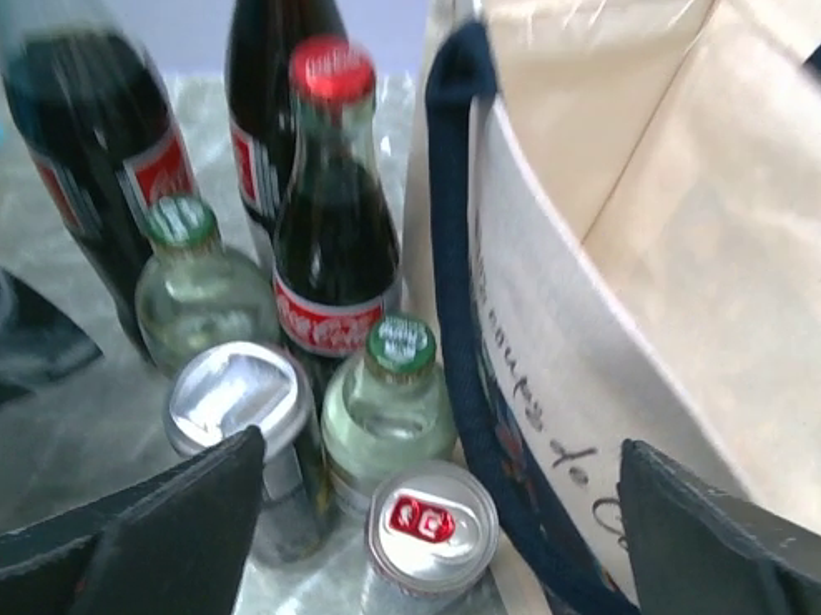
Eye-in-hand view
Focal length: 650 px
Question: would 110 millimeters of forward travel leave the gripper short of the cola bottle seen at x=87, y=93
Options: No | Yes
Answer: Yes

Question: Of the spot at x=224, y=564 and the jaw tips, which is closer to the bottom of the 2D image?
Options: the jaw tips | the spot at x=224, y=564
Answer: the spot at x=224, y=564

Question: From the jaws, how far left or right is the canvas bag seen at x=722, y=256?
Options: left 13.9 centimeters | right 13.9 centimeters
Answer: right 13.9 centimeters

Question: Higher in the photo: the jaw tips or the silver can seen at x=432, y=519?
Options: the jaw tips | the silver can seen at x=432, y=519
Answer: the jaw tips

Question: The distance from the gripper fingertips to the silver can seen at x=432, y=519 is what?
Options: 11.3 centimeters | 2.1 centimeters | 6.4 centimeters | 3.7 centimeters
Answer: 11.3 centimeters

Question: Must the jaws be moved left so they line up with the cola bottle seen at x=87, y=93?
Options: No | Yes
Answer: Yes

